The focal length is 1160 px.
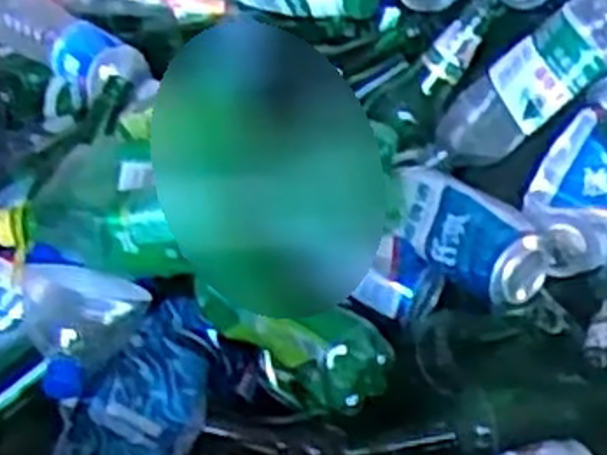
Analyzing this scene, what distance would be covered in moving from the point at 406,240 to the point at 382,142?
0.082 metres

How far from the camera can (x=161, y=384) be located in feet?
3.071

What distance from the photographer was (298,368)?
2.965ft

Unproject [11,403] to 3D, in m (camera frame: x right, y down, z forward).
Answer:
(-0.246, 0.149, 1.018)

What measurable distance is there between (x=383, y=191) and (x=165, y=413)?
0.246 metres

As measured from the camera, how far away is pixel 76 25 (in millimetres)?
1161

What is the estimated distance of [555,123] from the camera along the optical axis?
0.960 m

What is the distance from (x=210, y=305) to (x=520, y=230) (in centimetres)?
25.6

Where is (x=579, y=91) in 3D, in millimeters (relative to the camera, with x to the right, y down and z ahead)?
(229, -113, 945)

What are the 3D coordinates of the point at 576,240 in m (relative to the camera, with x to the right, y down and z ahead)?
(0.233, 0.011, 0.975)

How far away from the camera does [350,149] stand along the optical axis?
3.077 ft

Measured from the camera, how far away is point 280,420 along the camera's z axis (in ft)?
3.214

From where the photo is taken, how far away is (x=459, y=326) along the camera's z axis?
869mm

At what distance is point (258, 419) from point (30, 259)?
0.224 meters

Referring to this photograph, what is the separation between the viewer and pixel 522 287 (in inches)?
34.70

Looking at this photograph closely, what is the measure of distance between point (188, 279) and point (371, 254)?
16.1 centimetres

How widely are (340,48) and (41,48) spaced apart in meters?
0.298

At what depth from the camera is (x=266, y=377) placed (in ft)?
3.227
